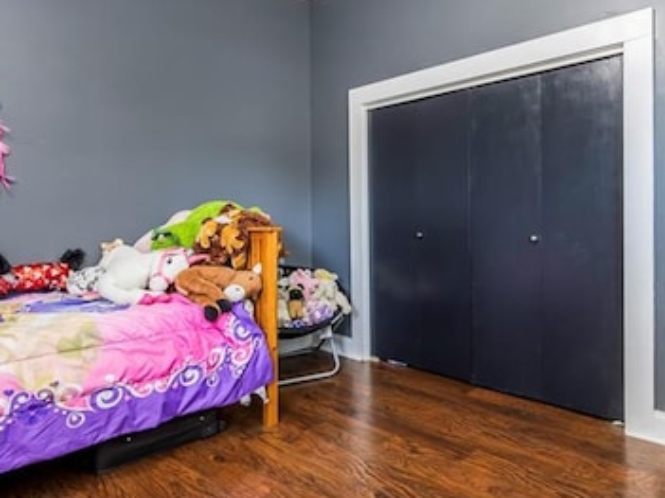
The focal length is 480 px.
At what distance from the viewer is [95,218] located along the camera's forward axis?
2913mm

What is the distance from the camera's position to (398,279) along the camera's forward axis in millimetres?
3085

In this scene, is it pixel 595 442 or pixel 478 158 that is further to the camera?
pixel 478 158

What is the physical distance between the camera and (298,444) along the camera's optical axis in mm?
2185

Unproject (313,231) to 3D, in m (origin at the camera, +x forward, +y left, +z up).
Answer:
(3.70, 0.09, 0.14)

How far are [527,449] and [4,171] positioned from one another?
270cm

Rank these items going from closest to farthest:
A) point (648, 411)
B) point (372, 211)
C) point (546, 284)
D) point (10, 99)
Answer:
point (648, 411)
point (546, 284)
point (10, 99)
point (372, 211)

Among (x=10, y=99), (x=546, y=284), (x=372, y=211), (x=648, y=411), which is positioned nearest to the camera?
(x=648, y=411)

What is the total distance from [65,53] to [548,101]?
248 centimetres

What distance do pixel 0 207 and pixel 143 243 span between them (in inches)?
24.4

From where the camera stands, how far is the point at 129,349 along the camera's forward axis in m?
1.99

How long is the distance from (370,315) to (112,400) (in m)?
1.68

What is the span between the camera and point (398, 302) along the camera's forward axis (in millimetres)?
3098

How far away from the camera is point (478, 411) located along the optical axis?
91.4 inches

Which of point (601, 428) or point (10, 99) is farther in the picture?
point (10, 99)

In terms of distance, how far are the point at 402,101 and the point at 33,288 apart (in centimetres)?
213

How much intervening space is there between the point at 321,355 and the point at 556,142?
87.4 inches

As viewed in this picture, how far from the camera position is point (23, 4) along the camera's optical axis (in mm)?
2644

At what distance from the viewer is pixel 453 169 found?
265cm

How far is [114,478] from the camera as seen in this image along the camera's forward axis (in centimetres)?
208

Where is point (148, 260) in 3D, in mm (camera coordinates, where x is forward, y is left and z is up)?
(2355, 754, -31)

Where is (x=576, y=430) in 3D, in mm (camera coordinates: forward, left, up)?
(2011, -1081, -798)
